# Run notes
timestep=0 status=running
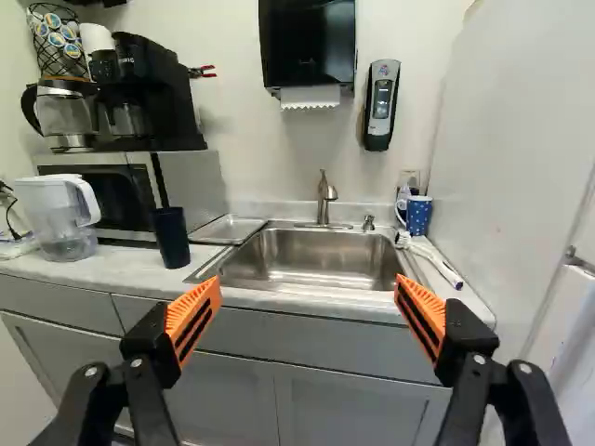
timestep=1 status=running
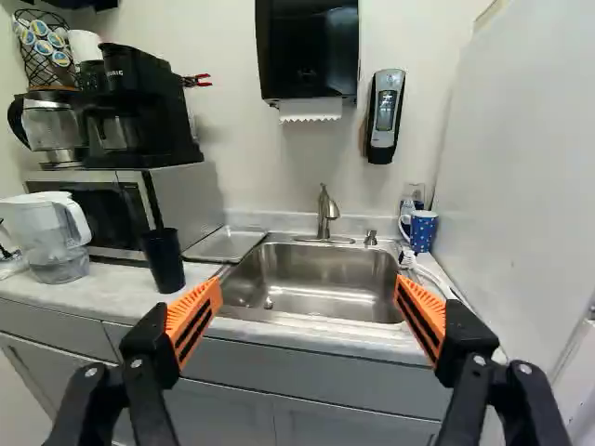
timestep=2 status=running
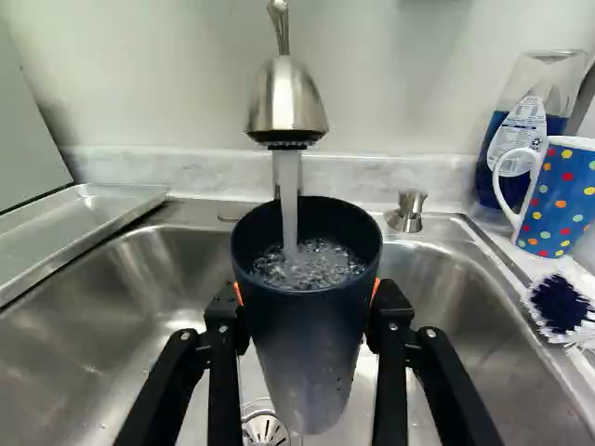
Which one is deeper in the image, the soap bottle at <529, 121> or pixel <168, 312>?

pixel <168, 312>

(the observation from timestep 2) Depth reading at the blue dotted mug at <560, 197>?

9.9 in

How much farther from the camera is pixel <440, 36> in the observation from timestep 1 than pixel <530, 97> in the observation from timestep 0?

12.7 in

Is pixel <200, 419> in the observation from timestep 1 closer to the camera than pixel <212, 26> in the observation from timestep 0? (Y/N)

Y

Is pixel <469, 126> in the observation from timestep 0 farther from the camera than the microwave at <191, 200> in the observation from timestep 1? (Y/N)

N

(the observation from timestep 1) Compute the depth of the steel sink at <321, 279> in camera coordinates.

36.8 in

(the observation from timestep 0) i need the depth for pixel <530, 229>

14.5 in

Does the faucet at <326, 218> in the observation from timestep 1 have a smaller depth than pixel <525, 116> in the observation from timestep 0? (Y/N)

N

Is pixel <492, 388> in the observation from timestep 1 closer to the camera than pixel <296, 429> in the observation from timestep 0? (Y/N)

Y

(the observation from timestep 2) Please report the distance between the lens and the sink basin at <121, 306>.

14.0 in

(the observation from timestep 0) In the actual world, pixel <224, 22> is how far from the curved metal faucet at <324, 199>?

31.3 in

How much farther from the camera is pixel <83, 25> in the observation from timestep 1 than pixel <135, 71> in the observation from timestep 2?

18.7 in

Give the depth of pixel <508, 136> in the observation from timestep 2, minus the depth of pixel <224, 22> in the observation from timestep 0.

-21.4 in

